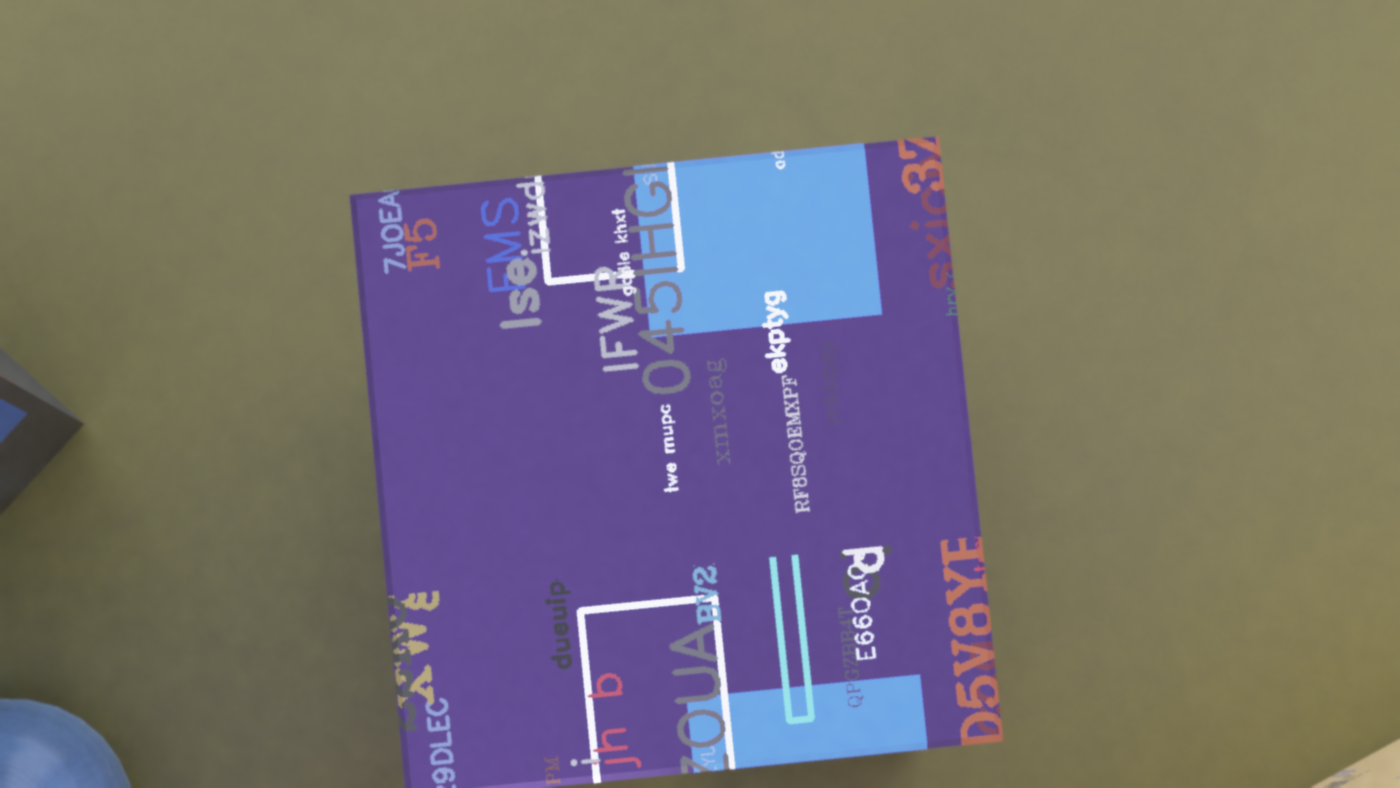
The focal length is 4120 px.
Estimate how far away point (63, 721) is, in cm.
63.0
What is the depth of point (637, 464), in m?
0.478
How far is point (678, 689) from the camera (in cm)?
47.6
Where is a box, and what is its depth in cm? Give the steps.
Position in the image: (674, 468)
Edge pixels: (644, 165), (704, 770)
Size in pixels = √((704 - 644)² + (770 - 165)²) = 608 px
Real size ≈ 7.1 cm
Distance = focal length × real size / size in pixels = 4120 × 7.1 / 608 = 48.1 cm
